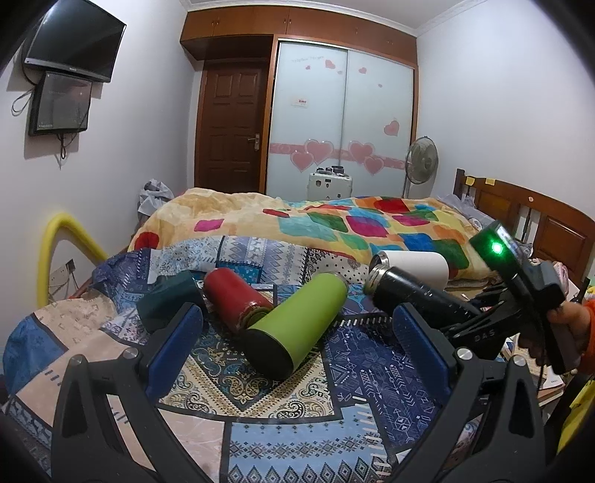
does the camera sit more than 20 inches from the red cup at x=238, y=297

Nope.

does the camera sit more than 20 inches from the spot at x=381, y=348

Nope.

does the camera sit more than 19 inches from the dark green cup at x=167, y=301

Nope.

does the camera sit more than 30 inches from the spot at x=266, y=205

Yep.

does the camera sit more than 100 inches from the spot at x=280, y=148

Nope.

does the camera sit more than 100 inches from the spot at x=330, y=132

Nope.

